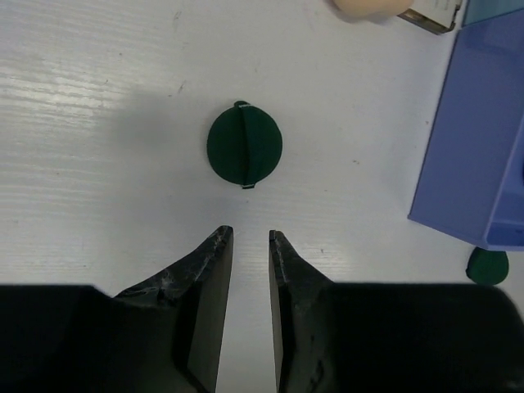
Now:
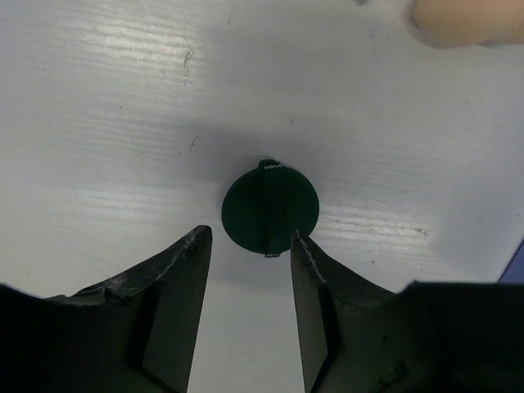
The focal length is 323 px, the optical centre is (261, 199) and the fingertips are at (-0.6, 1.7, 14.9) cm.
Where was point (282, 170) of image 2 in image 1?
[253, 110]
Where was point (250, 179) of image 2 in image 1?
[229, 116]
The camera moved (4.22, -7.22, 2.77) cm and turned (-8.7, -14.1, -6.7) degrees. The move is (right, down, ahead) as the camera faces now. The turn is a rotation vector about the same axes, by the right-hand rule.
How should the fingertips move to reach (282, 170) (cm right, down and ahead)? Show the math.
Same point in image 1: (253, 110)
Lens distortion: small
With the camera's turn undone = (253, 110) rotated by (8.7, 14.1, 6.7) degrees = (350, 55)
Parallax in y = 55 − 170 = -115 px
Pixels from centre = 55 − 199 = -144 px
Depth = (focal length × move down − pixels from centre × move ahead) / parallax = (323 × (-7.22) − (-144) × 2.77) / (-115) = (-2332.06 − (-398.88)) / (-115) = -1933.18 / (-115) = 16.8 cm
Right of the camera = (x − centre x) × depth / focal length = (282 − 261) × 16.8 / 323 = 1.1 cm
Down from the camera = (y − centre y) × depth / focal length = (170 − 199) × 16.8 / 323 = -1.5 cm
Offset = (right, down, depth) − fingertips = (1.1, -1.5, 16.8) − (-0.6, 1.7, 14.9) = (1.7, -3.2, 1.9) cm
Between the fingers? no
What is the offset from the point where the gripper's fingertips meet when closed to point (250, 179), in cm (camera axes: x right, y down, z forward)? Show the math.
Same point in image 1: (229, 116)
Lens distortion: small
With the camera's turn undone = (229, 116) rotated by (8.7, 14.1, 6.7) degrees = (323, 61)
Parallax in y = 61 − 179 = -118 px
Pixels from centre = 61 − 199 = -138 px
Depth = (focal length × move down − pixels from centre × move ahead) / parallax = (323 × (-7.22) − (-138) × 2.77) / (-118) = (-2332.06 − (-382.26)) / (-118) = -1949.8 / (-118) = 16.5 cm
Right of the camera = (x − centre x) × depth / focal length = (250 − 261) × 16.5 / 323 = -0.6 cm
Down from the camera = (y − centre y) × depth / focal length = (179 − 199) × 16.5 / 323 = -1.0 cm
Offset = (right, down, depth) − fingertips = (-0.6, -1.0, 16.5) − (-0.6, 1.7, 14.9) = (0.0, -2.7, 1.6) cm
Between the fingers? no
